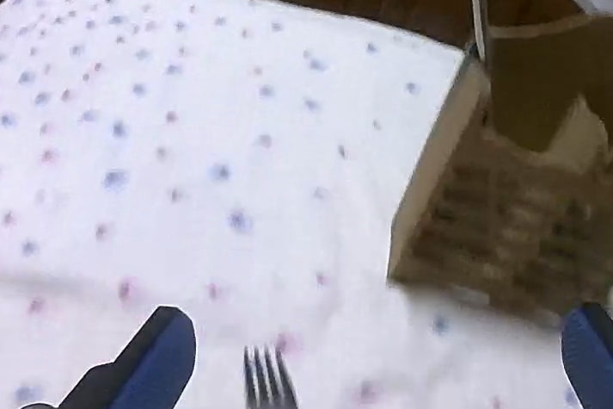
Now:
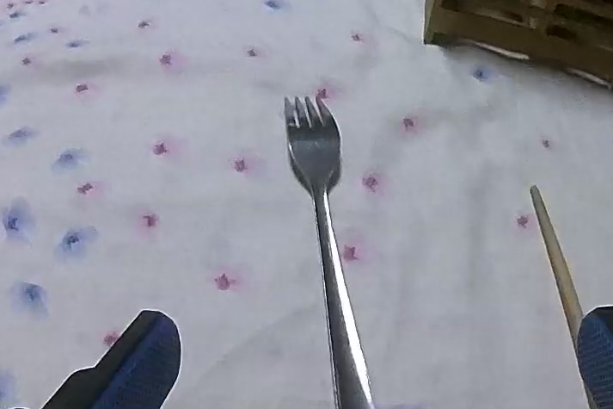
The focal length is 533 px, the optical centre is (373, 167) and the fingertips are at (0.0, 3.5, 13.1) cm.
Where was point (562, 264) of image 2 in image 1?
out of view
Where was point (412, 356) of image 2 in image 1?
out of view
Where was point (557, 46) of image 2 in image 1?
[521, 296]
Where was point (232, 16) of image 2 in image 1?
[194, 235]
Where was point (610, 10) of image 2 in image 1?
[579, 265]
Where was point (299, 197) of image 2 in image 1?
out of view
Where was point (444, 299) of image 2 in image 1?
out of view
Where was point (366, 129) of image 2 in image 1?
[324, 397]
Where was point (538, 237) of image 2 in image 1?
out of view
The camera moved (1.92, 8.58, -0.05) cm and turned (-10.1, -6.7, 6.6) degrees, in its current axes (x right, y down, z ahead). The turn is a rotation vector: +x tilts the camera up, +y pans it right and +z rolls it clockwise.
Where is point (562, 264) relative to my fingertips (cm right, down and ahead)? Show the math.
Same point in image 1: out of view, so can't triangulate
Estimated depth ≈ 22.5 cm
Right of the camera ≈ 8.5 cm
Down from the camera ≈ 4.4 cm
Offset = (right, down, depth) − fingertips = (8.5, 4.4, 22.5) − (0.0, 3.5, 13.1) = (8.5, 0.9, 9.4) cm
Between the fingers? no
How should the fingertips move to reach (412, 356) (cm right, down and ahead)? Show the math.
Same point in image 1: out of view, so can't triangulate
Estimated depth ≈ 18.6 cm
Right of the camera ≈ 1.4 cm
Down from the camera ≈ 6.9 cm
Offset = (right, down, depth) − fingertips = (1.4, 6.9, 18.6) − (0.0, 3.5, 13.1) = (1.4, 3.4, 5.5) cm
Between the fingers? no
